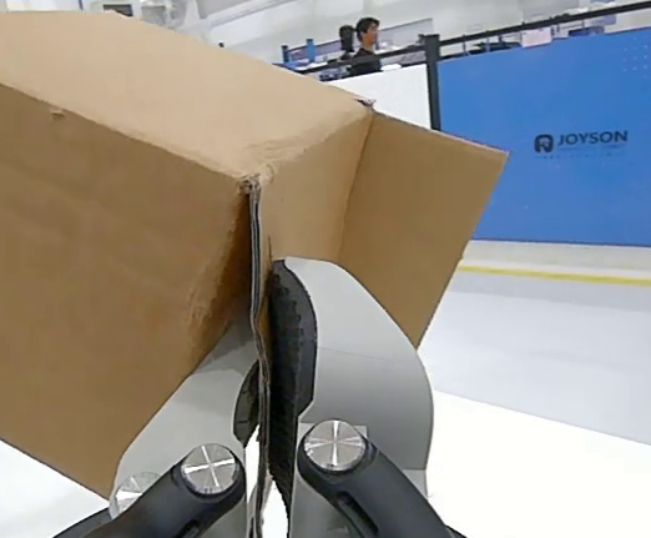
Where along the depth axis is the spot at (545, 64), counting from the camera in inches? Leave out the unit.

102.2

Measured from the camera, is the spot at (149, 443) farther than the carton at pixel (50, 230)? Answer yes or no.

no

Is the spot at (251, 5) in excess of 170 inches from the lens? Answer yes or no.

yes

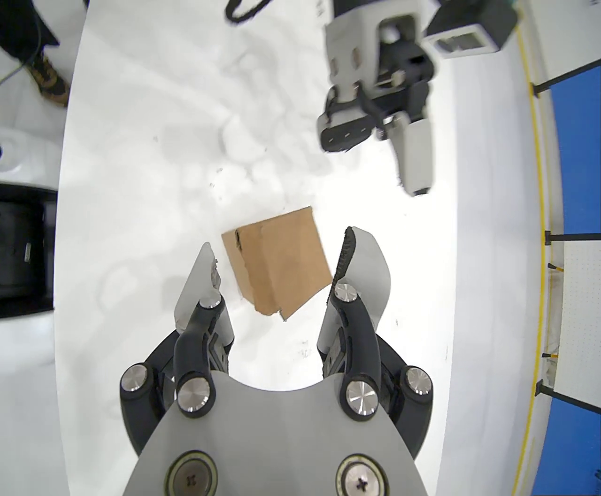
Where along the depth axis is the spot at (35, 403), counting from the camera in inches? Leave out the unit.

23.3

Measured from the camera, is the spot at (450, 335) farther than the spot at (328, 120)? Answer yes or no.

yes

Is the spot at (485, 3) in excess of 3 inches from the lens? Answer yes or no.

yes

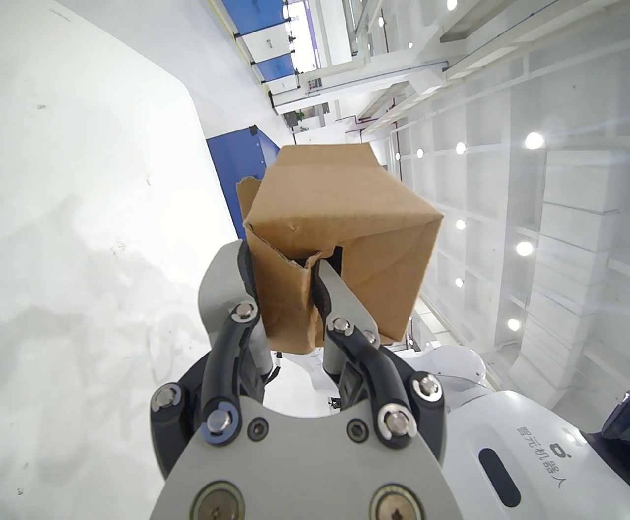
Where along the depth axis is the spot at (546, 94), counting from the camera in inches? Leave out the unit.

107.8

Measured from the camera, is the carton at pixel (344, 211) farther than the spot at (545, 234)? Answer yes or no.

no

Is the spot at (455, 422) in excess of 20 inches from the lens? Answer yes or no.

no

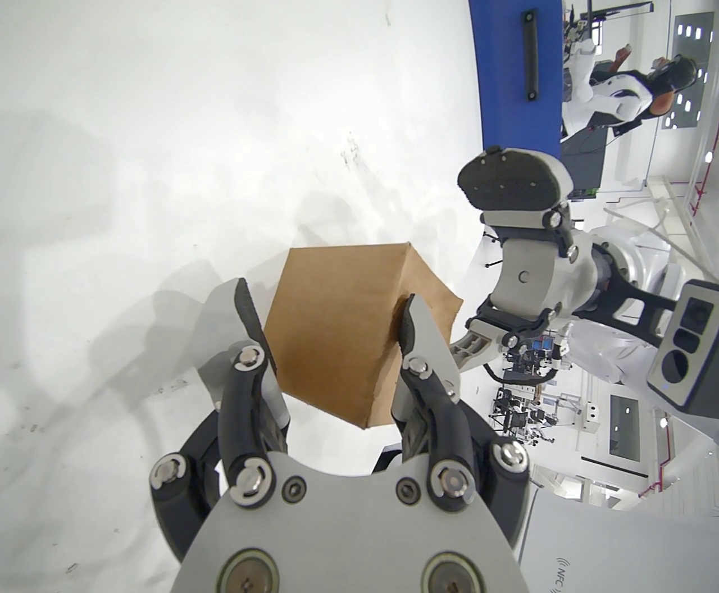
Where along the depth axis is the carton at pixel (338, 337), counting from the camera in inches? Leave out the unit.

5.0

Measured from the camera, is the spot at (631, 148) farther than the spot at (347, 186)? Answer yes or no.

yes

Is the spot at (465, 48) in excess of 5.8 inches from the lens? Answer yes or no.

yes

